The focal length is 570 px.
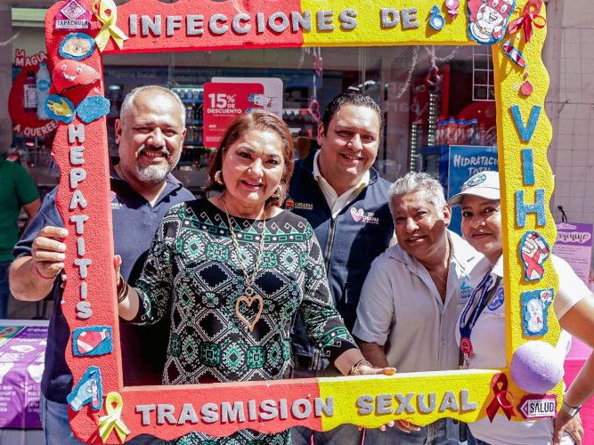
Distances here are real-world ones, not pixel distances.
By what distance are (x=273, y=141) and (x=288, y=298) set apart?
480 millimetres

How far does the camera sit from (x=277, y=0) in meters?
1.66

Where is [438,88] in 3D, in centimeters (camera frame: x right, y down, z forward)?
(121, -114, 491)

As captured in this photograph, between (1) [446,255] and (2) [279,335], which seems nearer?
(2) [279,335]

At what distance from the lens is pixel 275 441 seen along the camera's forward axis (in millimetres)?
1815

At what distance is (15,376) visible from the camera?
2.94 metres

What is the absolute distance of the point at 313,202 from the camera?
233 centimetres

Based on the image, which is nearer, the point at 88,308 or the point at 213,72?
the point at 88,308

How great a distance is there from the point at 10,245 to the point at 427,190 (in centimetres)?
330

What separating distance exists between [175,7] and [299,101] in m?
3.51

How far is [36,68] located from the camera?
5.05 meters

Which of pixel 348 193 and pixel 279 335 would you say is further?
pixel 348 193

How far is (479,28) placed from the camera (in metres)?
1.67

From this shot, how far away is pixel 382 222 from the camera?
2.36 metres

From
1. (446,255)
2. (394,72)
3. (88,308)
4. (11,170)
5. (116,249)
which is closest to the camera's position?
(88,308)

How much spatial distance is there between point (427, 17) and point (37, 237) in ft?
4.20

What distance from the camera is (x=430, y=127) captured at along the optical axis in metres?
5.02

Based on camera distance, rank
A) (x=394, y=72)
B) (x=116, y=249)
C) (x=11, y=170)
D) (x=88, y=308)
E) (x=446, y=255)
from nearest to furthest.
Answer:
(x=88, y=308)
(x=116, y=249)
(x=446, y=255)
(x=11, y=170)
(x=394, y=72)

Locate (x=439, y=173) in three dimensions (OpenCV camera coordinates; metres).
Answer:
(1.15, -0.39, 4.64)

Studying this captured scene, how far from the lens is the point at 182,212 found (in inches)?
70.3

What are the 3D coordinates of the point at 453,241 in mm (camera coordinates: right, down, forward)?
(646, 79, 2374)

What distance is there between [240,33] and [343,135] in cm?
72

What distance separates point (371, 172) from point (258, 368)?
111cm
